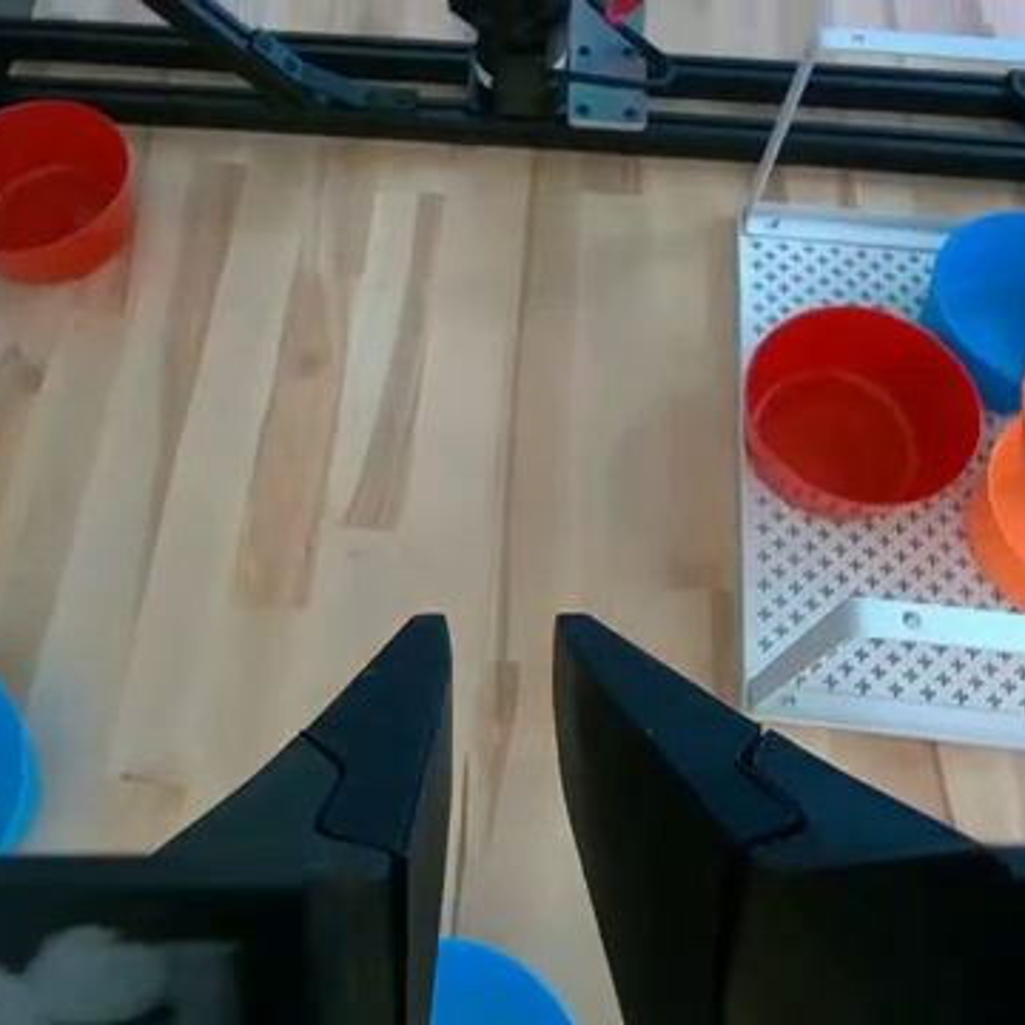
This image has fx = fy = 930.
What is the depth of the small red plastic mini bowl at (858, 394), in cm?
50.4
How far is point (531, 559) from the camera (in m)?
0.49
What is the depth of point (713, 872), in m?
0.07
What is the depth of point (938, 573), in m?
0.48
